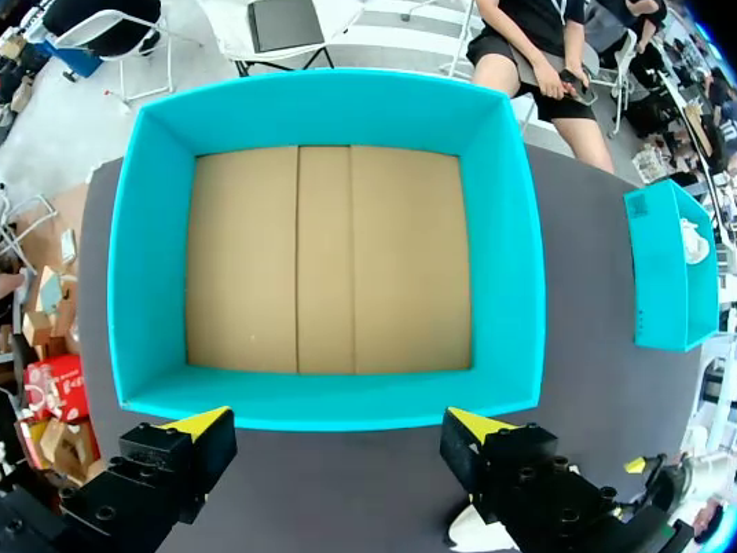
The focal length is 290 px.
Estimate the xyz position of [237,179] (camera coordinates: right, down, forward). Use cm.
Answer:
(-16.2, -12.6, 32.7)

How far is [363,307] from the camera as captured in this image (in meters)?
0.331

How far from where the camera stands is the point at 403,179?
0.350 m

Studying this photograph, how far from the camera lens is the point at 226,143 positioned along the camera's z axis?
0.308 m

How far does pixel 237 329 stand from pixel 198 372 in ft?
0.234

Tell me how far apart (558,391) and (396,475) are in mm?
279

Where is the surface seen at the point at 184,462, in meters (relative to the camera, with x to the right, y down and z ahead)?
(-0.052, 0.053, 0.058)

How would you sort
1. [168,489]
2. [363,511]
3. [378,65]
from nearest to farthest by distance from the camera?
[168,489]
[363,511]
[378,65]

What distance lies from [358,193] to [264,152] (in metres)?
0.133

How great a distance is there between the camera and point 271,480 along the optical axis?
30.2 cm

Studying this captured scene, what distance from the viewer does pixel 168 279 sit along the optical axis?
0.273m

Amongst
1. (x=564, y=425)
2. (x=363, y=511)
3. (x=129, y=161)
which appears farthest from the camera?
(x=564, y=425)

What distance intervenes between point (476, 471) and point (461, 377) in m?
0.243

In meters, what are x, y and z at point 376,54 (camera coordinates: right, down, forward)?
(0.074, -1.192, 1.225)

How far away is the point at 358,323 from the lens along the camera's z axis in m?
0.328

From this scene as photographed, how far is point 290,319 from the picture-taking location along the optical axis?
0.321 meters

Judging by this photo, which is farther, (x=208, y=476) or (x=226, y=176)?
(x=226, y=176)

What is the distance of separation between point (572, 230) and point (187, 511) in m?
0.527

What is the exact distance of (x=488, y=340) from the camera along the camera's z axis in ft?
0.990

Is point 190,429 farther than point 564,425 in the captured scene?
No

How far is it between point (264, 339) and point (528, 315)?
279 millimetres

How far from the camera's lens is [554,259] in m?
0.373

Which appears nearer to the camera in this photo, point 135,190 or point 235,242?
point 135,190
